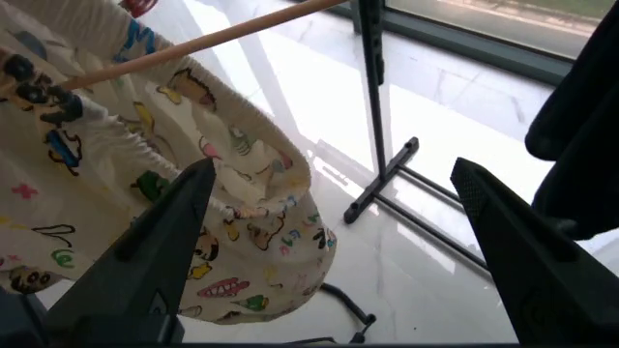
Question: How far are the spot at [442, 214] and the spot at [503, 108] from each other? Measure in mm. Reply in plain English.
Answer: I get 499 millimeters.

Question: I'd like the distance from the camera to the spot at [327, 121]. Measure in mm. Reply in plain English.
Answer: Roughly 1353 millimeters from the viewpoint.

Question: Which sits closer to the camera, the spot at [442, 214] or the spot at [384, 91], in this frame? Reply in plain English.
Answer: Should be the spot at [442, 214].

Question: Find the distance between the spot at [503, 108] and the camera. Measure in mm. Reply in plain English.
Answer: I'd estimate 1170 millimeters.

Question: Let me know the depth of the spot at [374, 195]. Measure in mm. Reply in plain English.
Answer: It's 1108 millimeters away.

Question: distance camera the spot at [555, 35]
Measure in mm. Reply in plain English.
Answer: Roughly 1131 millimeters.

Question: Measure the spot at [327, 121] to the spot at [420, 36], straight line. Measure in mm. Reply in plain English.
Answer: Approximately 609 millimeters.

Question: Is the spot at [420, 36] less than 2900 millimeters out from the lens?
Answer: Yes

